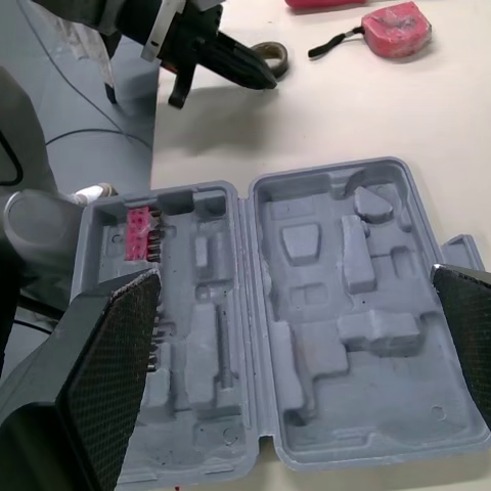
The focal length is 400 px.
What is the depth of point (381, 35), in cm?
37.3
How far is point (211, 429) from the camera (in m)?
0.232
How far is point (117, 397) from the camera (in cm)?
7.3
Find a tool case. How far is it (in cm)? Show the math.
Location: (305, 337)
Opposite edges: (262, 175), (304, 469)
Span in pixels = √((304 - 262)² + (469 - 175)²) = 297 px
True span ≈ 19.4 cm
Distance from the camera = focal length × true span / span in pixels = 400 × 19.4 / 297 = 26.1 cm
